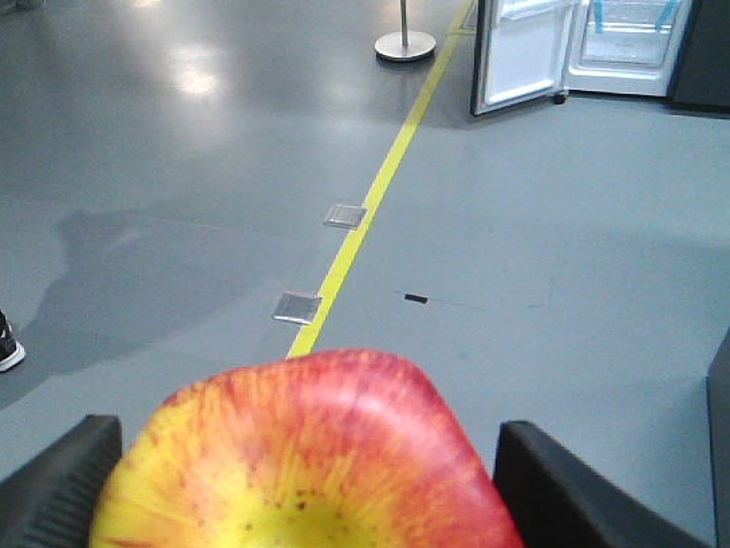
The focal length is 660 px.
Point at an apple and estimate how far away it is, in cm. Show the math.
Pixel: (302, 499)
Edges: (101, 496), (498, 496)
Size in the image = 498 - 101 = 397 px
Real size ≈ 6.1 cm
Depth = focal length · real size / size in the image = 660 · 6.1 / 397 = 10.1 cm
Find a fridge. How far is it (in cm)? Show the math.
Pixel: (539, 47)
Edges: (476, 57), (677, 57)
Size in the image = 677 - 476 = 201 px
Real size ≈ 74.2 cm
Depth = focal length · real size / size in the image = 660 · 74.2 / 201 = 243.6 cm
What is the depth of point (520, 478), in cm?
10.6
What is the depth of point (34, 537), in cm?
8.4
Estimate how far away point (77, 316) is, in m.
1.92
